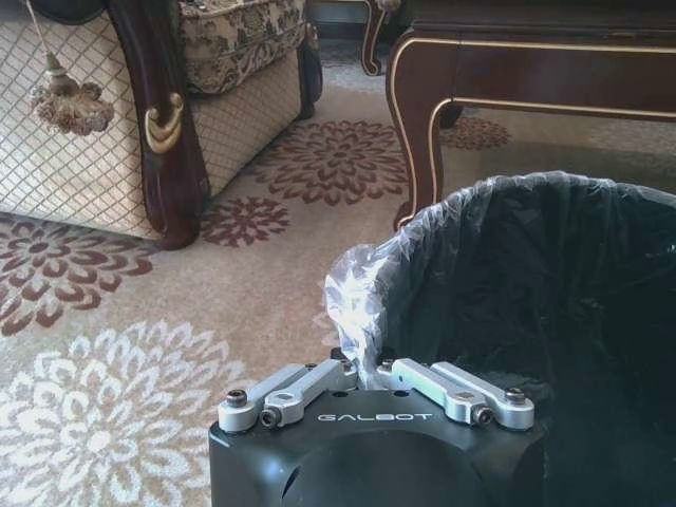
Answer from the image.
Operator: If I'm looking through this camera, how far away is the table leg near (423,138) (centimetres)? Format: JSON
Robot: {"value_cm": 80.4}
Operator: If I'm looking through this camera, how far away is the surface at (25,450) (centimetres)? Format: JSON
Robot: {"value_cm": 57.2}
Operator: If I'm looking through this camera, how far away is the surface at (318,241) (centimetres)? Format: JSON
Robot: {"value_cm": 95.0}
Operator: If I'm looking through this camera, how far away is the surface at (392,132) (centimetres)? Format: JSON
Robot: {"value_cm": 144.2}
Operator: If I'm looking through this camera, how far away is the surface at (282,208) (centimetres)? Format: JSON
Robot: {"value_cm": 106.5}
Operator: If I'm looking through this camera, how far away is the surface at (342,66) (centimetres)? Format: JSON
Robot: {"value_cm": 215.1}
